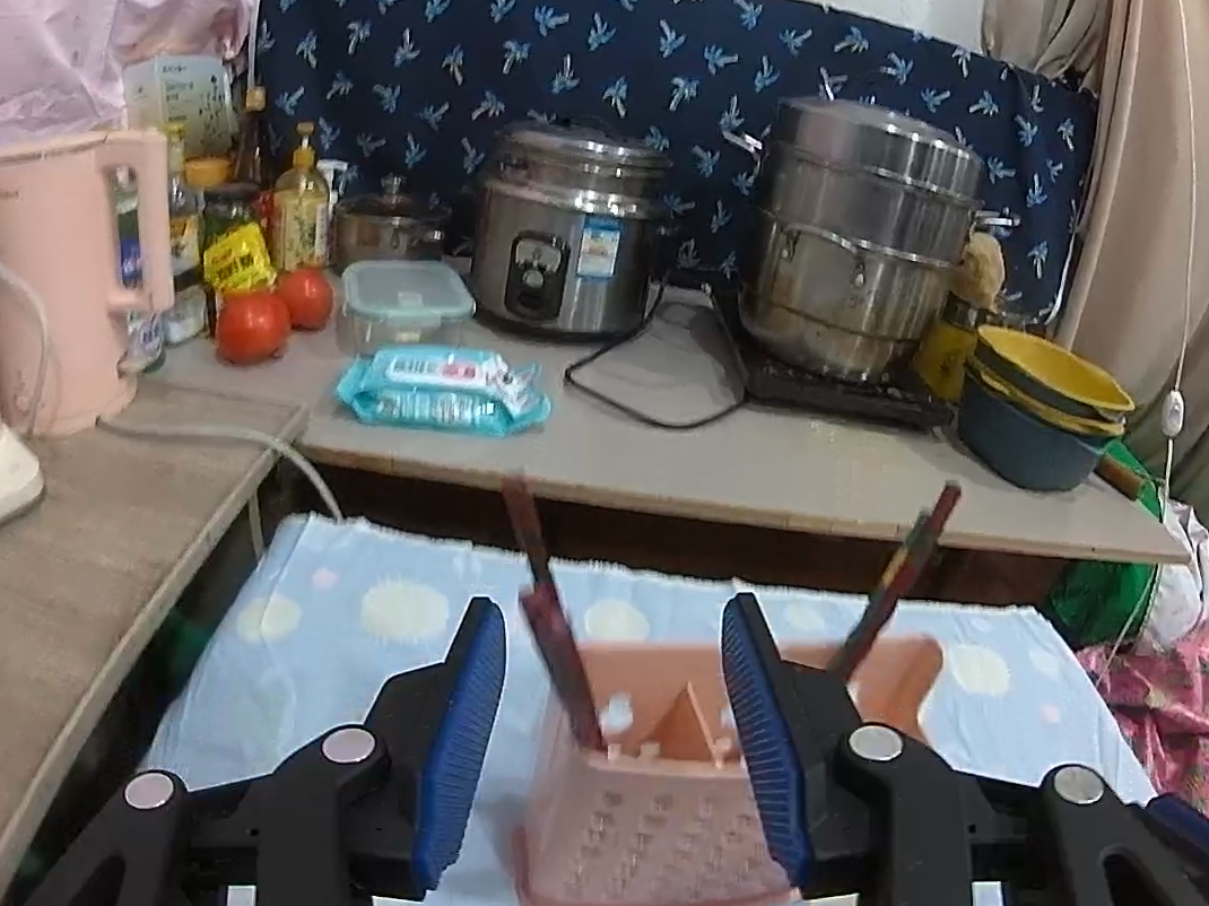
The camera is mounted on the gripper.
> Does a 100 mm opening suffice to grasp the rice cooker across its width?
No.
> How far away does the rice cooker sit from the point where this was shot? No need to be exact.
Around 814 mm.
